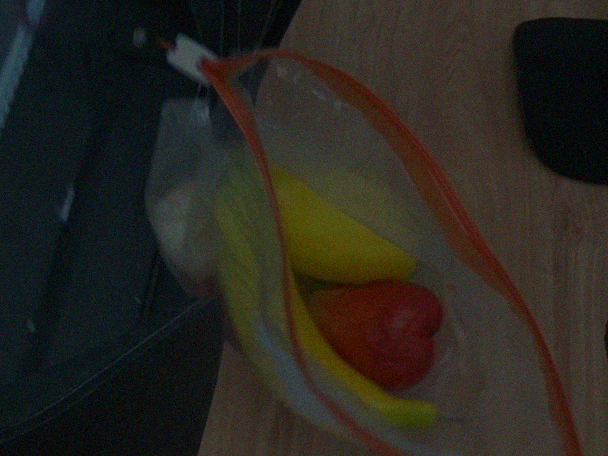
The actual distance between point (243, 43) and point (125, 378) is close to 6.3 inches.
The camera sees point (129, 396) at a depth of 4.3 inches.
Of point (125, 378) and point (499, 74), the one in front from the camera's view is point (125, 378).
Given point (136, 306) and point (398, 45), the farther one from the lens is point (398, 45).
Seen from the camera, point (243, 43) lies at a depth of 9.5 inches.
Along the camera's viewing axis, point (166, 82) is 20.5 inches out.
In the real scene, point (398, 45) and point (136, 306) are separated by 11.8 inches, point to point.
